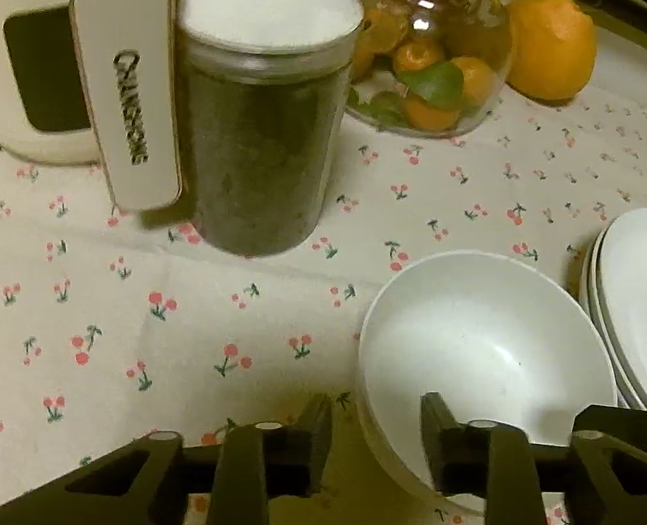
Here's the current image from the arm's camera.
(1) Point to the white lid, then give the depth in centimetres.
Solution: 272,11, 16 cm
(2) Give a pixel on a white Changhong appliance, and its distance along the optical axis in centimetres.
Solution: 121,15, 14 cm
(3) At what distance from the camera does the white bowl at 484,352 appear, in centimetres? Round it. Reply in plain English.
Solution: From the viewpoint of this photo, the white bowl at 484,352 is 21 cm away.
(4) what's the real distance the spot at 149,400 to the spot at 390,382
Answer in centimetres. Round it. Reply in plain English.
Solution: Measured point to point, the spot at 149,400 and the spot at 390,382 are 10 cm apart.
